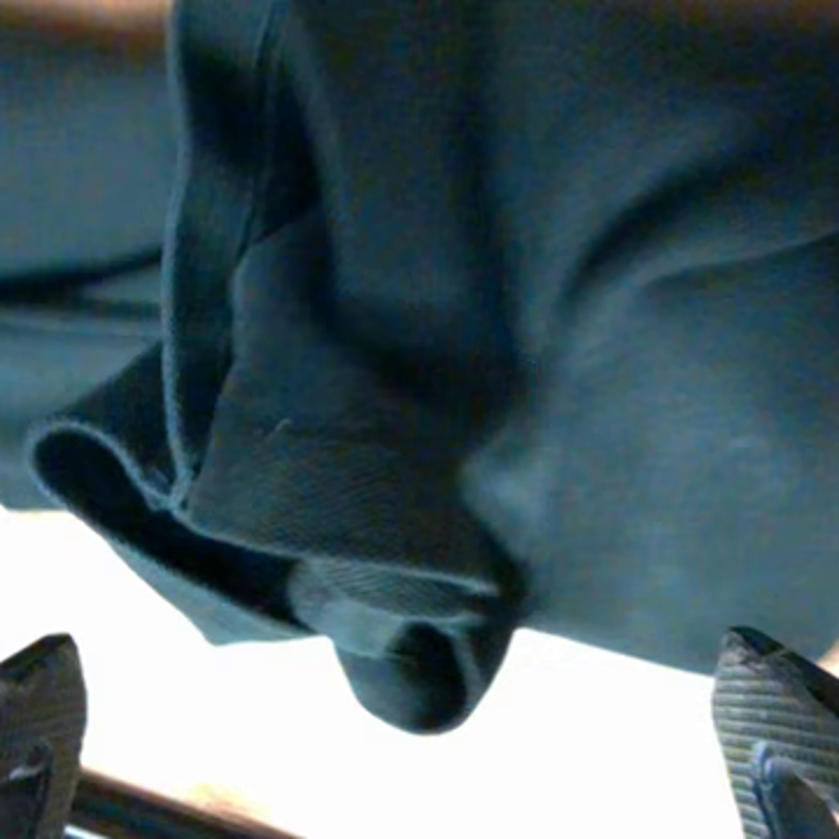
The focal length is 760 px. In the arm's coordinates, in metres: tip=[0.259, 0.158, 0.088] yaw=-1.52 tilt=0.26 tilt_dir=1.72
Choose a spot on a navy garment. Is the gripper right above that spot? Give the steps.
Navy garment: pixel (574, 243)
Where the gripper would land: (492, 420)
Error right in the image ≈ 0.013 m
Error up in the image ≈ 0.038 m
Image right, in the arm's axes = (cos(yaw), sin(yaw)) = (cos(-1.52), sin(-1.52)) = (0.051, -0.999)
Image up, in the arm's axes = (-sin(yaw), cos(yaw)) = (0.999, 0.051)
Move = error right × image right + error up × image up = 0.013 × (0.051, -0.999) + 0.038 × (0.999, 0.051) = (0.039, -0.011) m
Target = tip + move = (0.259, 0.158) + (0.039, -0.011) = (0.298, 0.147) m
Distance to move = √(0.039² + (-0.011)²) = 0.041 m
Lined up (within 0.02 m)? 0.041 ≥ 0.02, so no
